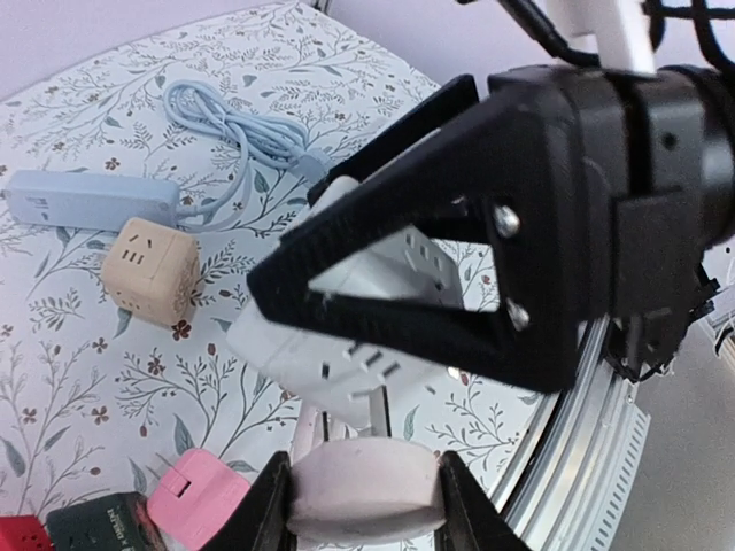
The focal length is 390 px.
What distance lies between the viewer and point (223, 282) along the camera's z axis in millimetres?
312

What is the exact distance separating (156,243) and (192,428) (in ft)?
0.441

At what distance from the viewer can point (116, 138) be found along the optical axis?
0.353 m

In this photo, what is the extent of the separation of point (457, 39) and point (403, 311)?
25.99 inches

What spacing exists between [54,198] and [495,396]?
0.429 meters

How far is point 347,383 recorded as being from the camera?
0.375ft

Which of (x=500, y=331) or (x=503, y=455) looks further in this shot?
(x=503, y=455)

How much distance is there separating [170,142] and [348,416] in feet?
1.213

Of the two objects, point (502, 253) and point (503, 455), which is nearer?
point (502, 253)

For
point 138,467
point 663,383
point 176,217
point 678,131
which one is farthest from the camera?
point 663,383

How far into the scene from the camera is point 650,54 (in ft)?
0.202

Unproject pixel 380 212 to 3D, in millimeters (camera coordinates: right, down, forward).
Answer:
(3, -11, 73)

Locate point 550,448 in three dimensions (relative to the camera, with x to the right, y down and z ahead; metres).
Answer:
(0.180, 0.172, 0.323)

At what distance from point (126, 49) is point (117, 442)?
0.518 meters

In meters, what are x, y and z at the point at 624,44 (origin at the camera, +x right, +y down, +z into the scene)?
(0.058, -0.050, 0.064)

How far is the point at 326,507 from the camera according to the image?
69mm

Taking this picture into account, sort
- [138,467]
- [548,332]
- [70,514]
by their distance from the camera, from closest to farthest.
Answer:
[548,332] < [70,514] < [138,467]

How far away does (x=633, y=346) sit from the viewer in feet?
0.235

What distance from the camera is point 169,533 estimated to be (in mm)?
192

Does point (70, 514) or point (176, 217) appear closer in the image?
point (70, 514)

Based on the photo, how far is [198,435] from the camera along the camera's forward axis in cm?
24.6

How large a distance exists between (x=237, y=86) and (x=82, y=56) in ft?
0.817

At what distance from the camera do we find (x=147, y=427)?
0.236 metres
